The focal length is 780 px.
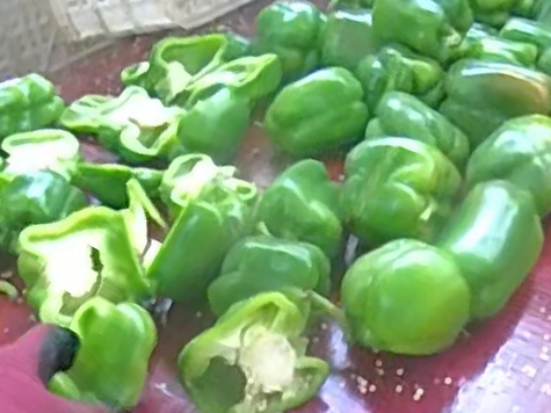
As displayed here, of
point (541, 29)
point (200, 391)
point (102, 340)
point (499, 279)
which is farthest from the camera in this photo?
point (541, 29)

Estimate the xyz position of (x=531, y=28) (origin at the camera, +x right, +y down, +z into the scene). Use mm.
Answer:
(284, -198, 861)

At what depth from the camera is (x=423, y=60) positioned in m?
0.798

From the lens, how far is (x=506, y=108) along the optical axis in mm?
770

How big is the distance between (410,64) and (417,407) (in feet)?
1.205

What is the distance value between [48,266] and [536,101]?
1.564ft

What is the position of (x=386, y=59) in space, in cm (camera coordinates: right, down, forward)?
(11.5, -15.1, 80.4)

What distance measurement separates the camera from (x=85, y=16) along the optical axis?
108.9 centimetres

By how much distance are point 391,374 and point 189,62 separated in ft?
1.532

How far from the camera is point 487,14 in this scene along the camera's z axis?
91.3 cm

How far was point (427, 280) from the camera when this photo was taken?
56.1 cm

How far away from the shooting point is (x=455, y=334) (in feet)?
1.908

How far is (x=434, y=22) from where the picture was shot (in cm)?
79.7

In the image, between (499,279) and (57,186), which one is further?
(57,186)

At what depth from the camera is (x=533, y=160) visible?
68.4cm

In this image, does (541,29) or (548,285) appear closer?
(548,285)

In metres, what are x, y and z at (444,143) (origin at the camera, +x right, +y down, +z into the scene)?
(0.159, -0.059, 0.729)

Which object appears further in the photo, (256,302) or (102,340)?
(256,302)

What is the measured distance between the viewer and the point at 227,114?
77.5cm

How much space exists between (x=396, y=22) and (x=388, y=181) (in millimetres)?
233

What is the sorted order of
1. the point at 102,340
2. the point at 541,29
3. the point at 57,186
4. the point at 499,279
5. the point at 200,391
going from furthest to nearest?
the point at 541,29, the point at 57,186, the point at 499,279, the point at 200,391, the point at 102,340

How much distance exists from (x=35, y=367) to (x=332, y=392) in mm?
234

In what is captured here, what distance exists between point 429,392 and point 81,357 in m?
0.257
